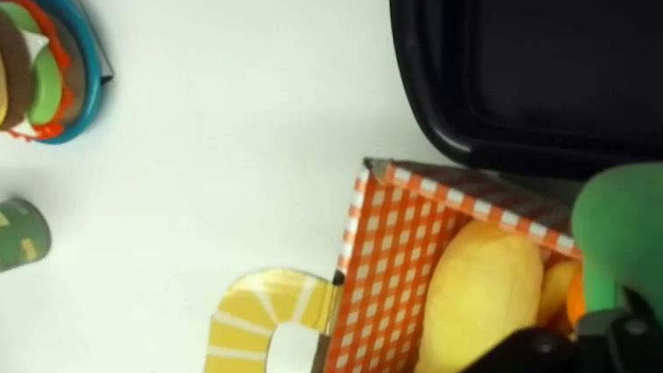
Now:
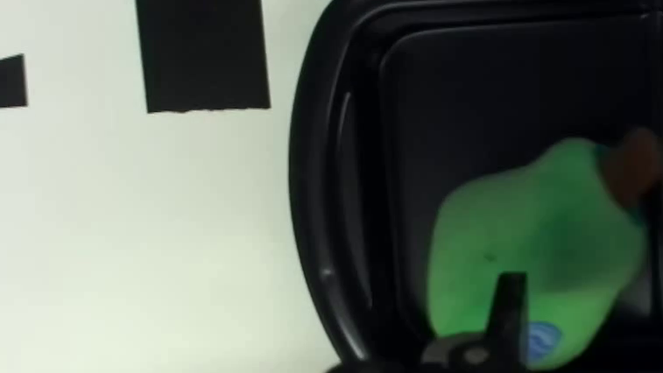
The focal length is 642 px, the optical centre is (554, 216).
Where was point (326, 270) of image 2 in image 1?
[411, 42]
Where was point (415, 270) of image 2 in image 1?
[480, 61]
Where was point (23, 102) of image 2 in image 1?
out of view
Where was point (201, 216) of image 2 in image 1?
out of view
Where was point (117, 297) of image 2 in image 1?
[262, 55]
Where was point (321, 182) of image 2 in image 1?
out of view
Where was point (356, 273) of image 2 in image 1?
[433, 53]
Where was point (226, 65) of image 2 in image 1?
out of view
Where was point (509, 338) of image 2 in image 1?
on the gripper
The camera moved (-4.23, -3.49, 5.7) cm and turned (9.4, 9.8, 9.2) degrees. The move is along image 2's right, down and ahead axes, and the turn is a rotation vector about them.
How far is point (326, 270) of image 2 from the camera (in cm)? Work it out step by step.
Match in image 1: (411, 42)
Lens distortion: small
With the camera's turn undone = (411, 42) rotated by (-9.4, -9.8, -9.2) degrees = (277, 179)
Disparity in y = 179 - 270 = -91 px
Pixels from centre = 179 - 216 = -37 px
Depth = (focal length · move down - pixels from centre · move ahead) / disparity = (642 · (-3.49) - (-37) · 5.7) / (-91) = (-2240.58 - (-210.9)) / (-91) = -2029.68 / (-91) = 22.3 cm
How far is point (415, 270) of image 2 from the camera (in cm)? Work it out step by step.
Match in image 1: (480, 61)
Lens distortion: small
With the camera's turn undone = (480, 61) rotated by (-9.4, -9.8, -9.2) degrees = (353, 188)
Disparity in y = 188 - 270 = -82 px
Pixels from centre = 188 - 216 = -28 px
Depth = (focal length · move down - pixels from centre · move ahead) / disparity = (642 · (-3.49) - (-28) · 5.7) / (-82) = (-2240.58 - (-159.6)) / (-82) = -2080.98 / (-82) = 25.4 cm
